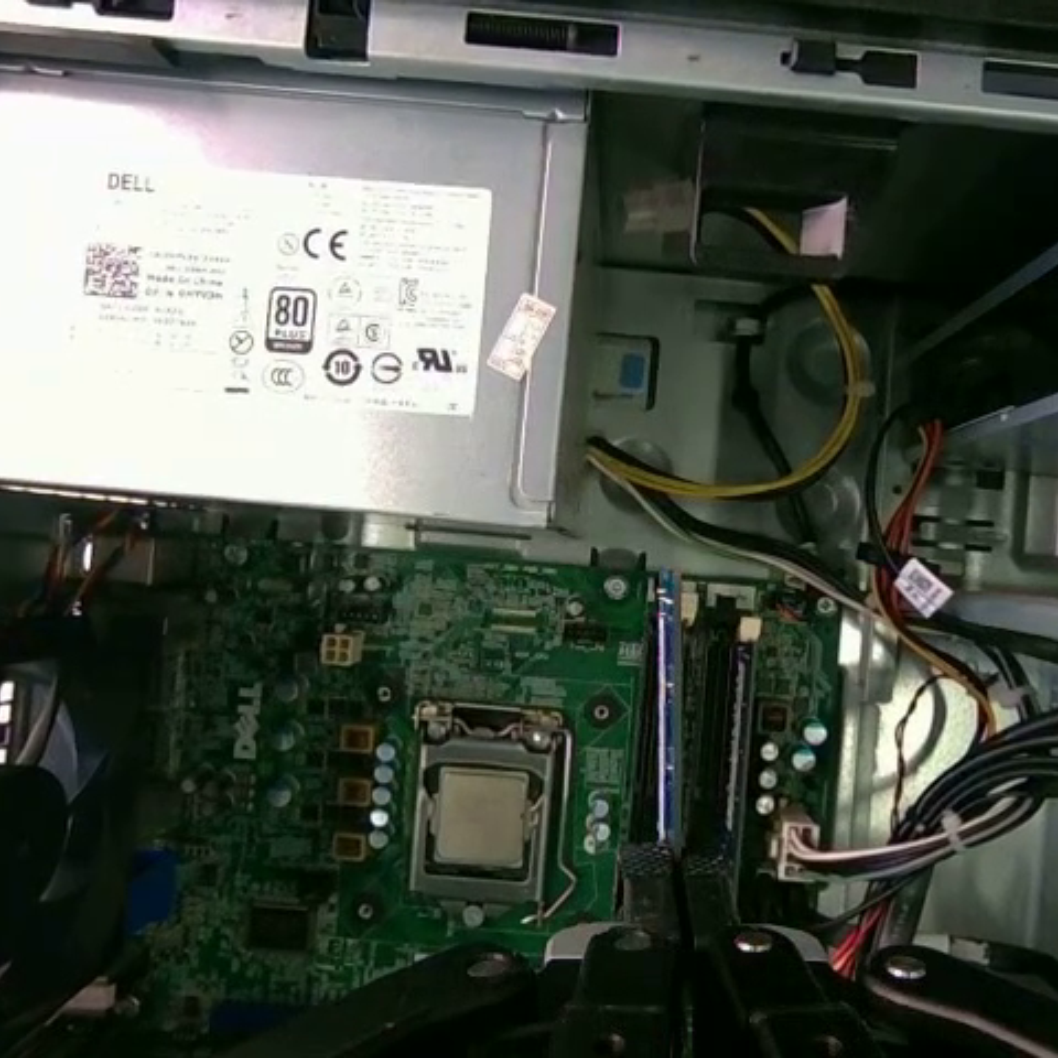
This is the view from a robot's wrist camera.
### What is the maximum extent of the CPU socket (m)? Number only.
0.067

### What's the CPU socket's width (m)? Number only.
0.044

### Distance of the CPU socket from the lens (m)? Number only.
0.294

